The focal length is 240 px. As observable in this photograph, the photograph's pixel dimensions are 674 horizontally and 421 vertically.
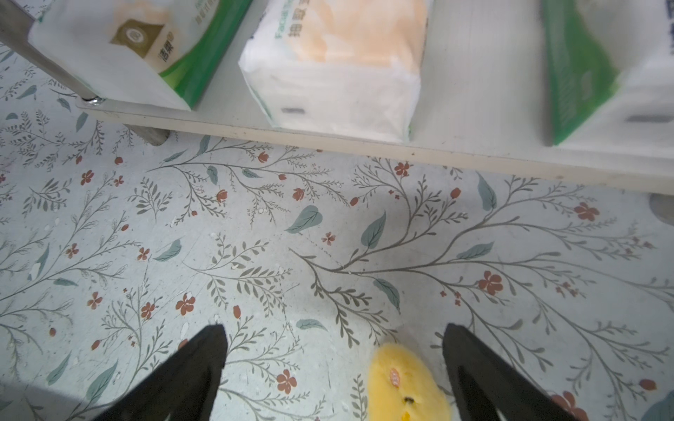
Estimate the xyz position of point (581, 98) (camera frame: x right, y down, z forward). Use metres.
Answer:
(0.117, -0.047, 0.111)

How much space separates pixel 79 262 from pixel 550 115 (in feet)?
1.33

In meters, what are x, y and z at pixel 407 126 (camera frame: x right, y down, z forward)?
(0.039, -0.040, 0.125)

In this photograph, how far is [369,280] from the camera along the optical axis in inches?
7.38

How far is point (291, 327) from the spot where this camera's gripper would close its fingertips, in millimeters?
103

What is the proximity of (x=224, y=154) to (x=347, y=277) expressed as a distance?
0.575 ft

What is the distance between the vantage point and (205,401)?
8.2 centimetres

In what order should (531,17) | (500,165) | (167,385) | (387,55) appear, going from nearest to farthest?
(167,385) < (387,55) < (500,165) < (531,17)

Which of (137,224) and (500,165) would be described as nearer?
(500,165)

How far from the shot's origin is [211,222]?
226mm

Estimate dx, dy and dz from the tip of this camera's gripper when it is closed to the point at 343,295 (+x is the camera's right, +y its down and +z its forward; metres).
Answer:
(0.007, 0.015, 0.092)

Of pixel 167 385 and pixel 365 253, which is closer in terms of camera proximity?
pixel 167 385

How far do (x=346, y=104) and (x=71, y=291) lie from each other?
304 mm

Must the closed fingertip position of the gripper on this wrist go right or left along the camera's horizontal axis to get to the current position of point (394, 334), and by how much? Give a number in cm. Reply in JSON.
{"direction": "right", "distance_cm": 4.4}

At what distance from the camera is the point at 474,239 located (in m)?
0.19

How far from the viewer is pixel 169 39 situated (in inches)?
5.88

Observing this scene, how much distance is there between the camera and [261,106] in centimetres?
14.3

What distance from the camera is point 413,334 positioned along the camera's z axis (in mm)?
171

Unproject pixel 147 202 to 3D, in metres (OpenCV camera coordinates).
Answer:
(-0.195, -0.003, 0.245)

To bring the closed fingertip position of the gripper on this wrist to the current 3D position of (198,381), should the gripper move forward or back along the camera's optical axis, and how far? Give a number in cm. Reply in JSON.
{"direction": "back", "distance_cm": 1.7}

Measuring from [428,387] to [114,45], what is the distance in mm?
259

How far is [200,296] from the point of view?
0.20 meters

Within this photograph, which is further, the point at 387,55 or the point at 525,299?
the point at 525,299

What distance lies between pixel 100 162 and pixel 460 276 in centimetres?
39.4

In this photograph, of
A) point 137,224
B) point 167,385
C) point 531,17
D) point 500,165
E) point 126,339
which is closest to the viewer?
point 167,385

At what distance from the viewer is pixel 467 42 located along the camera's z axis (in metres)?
0.17

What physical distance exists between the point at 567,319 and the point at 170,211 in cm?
34.0
